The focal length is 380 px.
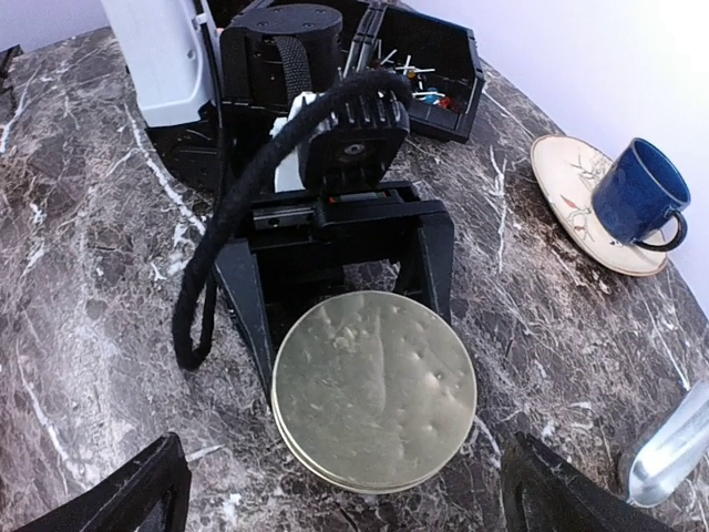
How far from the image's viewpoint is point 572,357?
26.4 centimetres

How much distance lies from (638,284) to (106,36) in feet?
2.507

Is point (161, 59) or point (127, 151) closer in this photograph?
point (161, 59)

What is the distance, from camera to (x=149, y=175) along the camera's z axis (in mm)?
287

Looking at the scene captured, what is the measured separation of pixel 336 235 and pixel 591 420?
0.243 meters

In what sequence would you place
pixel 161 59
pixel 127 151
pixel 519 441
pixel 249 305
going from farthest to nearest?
pixel 127 151 > pixel 161 59 > pixel 249 305 > pixel 519 441

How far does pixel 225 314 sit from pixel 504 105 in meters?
0.438

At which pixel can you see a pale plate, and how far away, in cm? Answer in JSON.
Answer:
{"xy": [561, 176], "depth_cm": 37.0}

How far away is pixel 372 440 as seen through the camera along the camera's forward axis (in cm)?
12.7

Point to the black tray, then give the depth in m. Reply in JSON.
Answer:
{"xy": [474, 67], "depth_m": 0.326}

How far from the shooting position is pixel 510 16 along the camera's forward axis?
1.547 ft

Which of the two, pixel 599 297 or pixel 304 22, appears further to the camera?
pixel 599 297

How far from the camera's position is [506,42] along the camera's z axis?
500 mm

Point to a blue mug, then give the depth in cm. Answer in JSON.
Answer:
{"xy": [637, 187], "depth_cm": 28.2}

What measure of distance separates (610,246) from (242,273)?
36.1 centimetres

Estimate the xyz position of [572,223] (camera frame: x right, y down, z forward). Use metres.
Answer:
(0.227, -0.043, 0.329)

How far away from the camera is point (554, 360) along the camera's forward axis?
0.260 meters

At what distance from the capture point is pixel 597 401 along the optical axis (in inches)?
9.66

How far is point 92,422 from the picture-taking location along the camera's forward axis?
0.598 ft

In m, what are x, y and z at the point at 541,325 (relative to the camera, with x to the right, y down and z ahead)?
(0.158, 0.047, 0.275)
